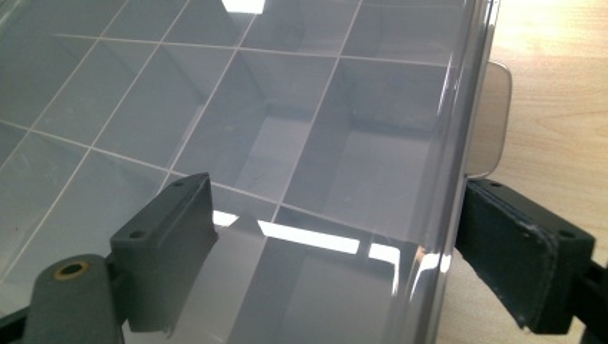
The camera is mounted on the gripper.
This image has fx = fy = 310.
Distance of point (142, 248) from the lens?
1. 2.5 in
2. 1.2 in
1. 2.5 in

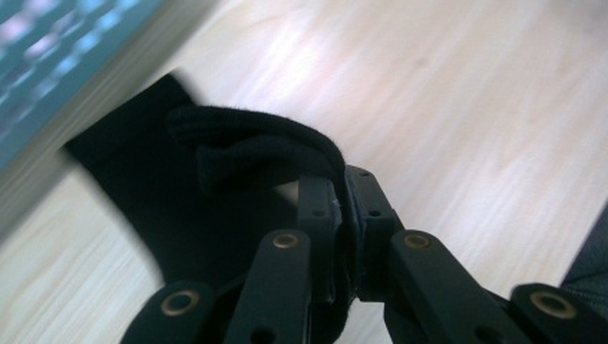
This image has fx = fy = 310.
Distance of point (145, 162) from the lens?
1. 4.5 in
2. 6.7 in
2. 6.7 in

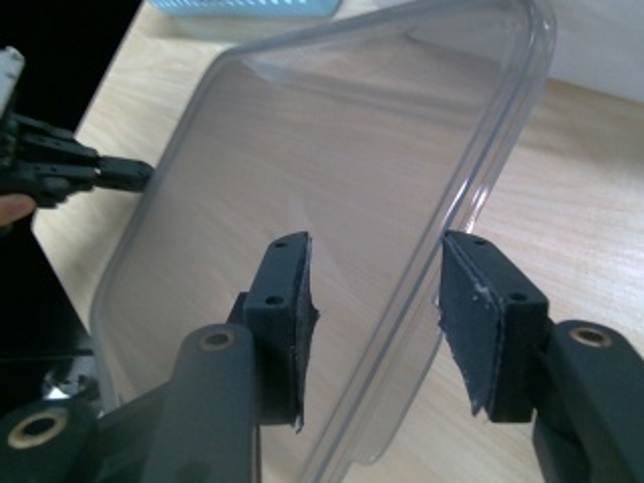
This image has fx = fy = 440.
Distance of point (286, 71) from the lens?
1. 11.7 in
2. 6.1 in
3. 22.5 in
1. 11.7 in

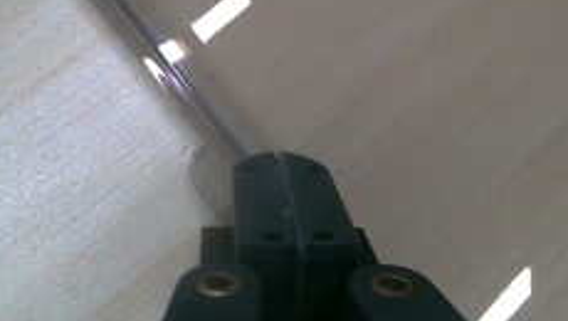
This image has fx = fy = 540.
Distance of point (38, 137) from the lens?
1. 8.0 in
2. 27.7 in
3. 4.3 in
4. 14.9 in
3. 4.3 in

